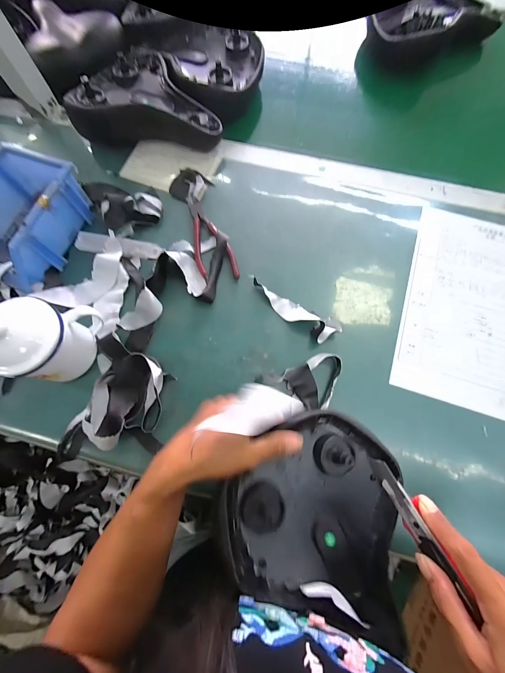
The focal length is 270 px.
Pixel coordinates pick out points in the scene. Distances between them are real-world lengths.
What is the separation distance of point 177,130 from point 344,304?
40.3 cm

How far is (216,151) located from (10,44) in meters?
0.335

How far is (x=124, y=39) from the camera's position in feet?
1.695

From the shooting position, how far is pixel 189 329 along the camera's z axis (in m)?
0.372

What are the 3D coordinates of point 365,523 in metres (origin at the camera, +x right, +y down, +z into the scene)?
(0.113, 0.186, 0.267)

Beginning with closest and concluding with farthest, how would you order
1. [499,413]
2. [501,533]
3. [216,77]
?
1. [501,533]
2. [499,413]
3. [216,77]

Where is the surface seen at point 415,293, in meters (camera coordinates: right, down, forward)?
(0.233, -0.061, 0.384)

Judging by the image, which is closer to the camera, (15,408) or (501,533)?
(501,533)

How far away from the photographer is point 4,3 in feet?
1.700

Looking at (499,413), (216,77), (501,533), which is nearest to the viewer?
(501,533)

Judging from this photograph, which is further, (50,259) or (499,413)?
(50,259)

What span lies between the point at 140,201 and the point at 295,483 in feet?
1.446

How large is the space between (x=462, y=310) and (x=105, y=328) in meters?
0.499

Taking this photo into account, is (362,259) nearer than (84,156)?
Yes

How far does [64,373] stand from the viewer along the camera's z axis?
0.321m

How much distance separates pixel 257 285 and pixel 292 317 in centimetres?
7.0

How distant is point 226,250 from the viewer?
39.6 centimetres

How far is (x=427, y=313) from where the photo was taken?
37.8 centimetres

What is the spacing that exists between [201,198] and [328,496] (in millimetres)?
447

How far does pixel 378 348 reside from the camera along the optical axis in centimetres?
37.4

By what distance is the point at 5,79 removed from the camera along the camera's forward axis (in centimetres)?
43.6

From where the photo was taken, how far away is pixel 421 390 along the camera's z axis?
0.357 m

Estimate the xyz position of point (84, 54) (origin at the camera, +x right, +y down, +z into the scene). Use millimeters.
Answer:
(-294, -494, 471)
